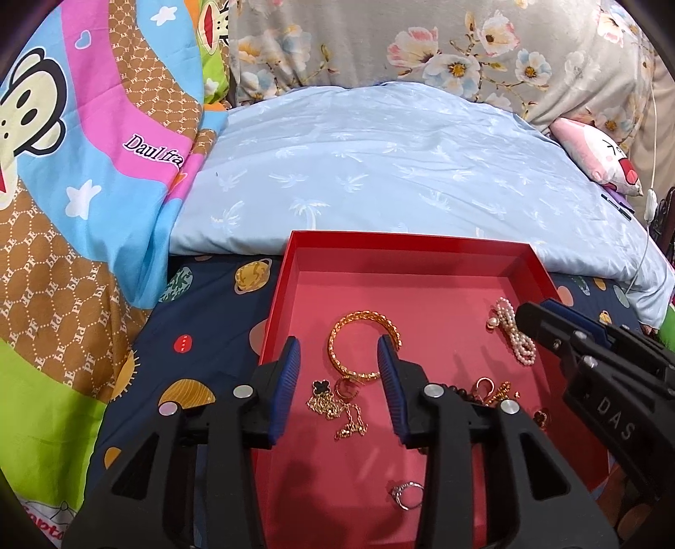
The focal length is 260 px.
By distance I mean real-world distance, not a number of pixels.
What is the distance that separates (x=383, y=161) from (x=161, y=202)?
306mm

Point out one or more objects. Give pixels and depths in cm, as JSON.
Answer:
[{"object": "red tray", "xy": [291, 270], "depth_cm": 21.2}]

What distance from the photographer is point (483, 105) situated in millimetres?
709

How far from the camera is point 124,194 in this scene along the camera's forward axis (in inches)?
8.87

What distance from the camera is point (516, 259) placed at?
0.738 feet

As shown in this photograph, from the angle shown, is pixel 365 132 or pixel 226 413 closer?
pixel 226 413

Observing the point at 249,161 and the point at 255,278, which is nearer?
the point at 255,278

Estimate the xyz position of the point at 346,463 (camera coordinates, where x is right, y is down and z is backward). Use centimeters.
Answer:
(0.6, 12.3, -13.6)

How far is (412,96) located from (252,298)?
2.744 feet

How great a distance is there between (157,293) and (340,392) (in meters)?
0.216

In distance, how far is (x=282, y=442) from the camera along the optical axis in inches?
5.69

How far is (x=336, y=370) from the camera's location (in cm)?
18.2

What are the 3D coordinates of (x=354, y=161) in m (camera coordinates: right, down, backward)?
(0.024, -0.162, -0.347)

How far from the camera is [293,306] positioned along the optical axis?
0.221 metres

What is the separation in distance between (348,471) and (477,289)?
0.657ft

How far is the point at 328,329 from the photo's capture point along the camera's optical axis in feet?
0.676

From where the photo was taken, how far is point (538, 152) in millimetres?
549

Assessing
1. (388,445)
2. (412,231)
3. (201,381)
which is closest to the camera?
(388,445)
